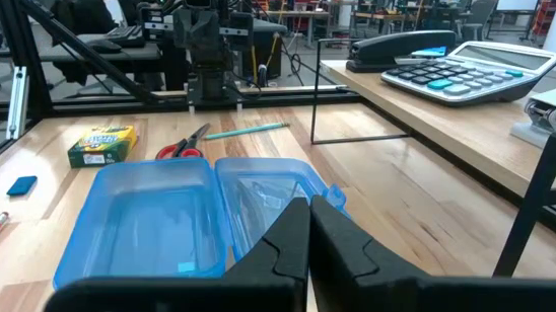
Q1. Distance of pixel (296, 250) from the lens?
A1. Roughly 7 centimetres.

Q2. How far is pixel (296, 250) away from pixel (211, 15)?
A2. About 56 centimetres.

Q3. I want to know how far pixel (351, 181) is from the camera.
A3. About 48 centimetres from the camera.

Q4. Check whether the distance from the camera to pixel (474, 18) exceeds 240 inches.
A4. No

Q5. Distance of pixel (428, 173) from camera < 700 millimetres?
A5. Yes

